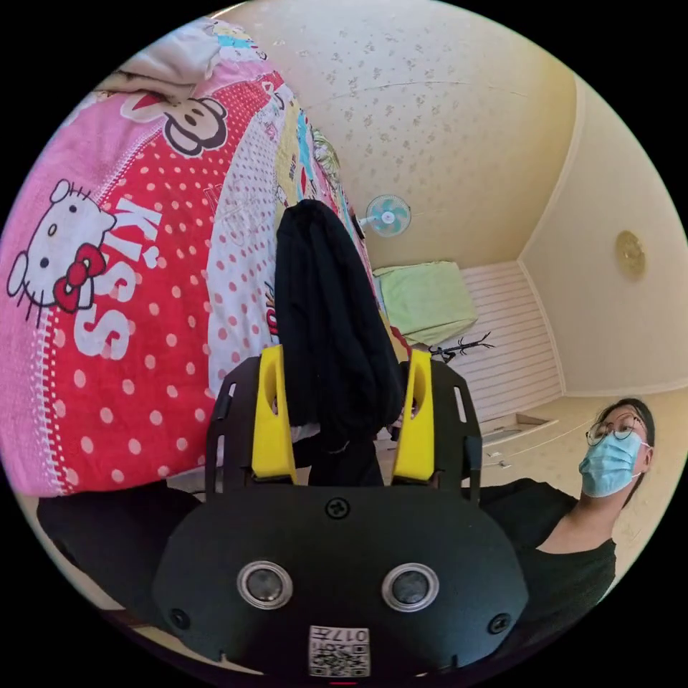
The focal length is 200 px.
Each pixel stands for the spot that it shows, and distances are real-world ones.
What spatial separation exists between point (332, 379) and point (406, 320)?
2079 mm

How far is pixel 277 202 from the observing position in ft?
0.908

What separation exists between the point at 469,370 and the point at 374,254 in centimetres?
175.7

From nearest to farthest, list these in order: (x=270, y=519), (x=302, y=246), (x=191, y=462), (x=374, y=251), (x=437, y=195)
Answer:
1. (x=270, y=519)
2. (x=191, y=462)
3. (x=302, y=246)
4. (x=437, y=195)
5. (x=374, y=251)

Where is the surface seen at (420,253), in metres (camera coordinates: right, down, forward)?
(0.831, -1.125, 2.069)

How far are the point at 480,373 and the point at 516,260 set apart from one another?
1.760 meters

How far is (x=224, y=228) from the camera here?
0.153 metres

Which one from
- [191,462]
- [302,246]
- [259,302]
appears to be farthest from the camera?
[302,246]

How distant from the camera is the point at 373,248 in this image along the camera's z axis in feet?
6.372

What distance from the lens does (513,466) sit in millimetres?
901

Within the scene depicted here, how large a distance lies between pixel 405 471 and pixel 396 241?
2.209 meters

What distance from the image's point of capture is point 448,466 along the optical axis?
61 millimetres

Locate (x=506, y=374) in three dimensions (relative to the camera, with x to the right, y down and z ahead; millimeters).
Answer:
(1943, 275, 2023)

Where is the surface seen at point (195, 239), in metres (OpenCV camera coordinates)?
(-0.122, -0.089, 0.119)

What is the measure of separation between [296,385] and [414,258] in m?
2.396

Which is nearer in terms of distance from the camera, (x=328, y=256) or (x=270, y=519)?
(x=270, y=519)

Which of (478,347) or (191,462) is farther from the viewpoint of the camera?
(478,347)

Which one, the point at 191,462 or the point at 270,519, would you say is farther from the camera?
the point at 191,462

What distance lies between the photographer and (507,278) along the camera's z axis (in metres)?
2.141

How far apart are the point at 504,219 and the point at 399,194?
1276mm

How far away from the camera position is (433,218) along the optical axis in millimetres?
1574

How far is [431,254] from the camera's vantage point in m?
2.092

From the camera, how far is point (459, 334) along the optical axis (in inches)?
88.12
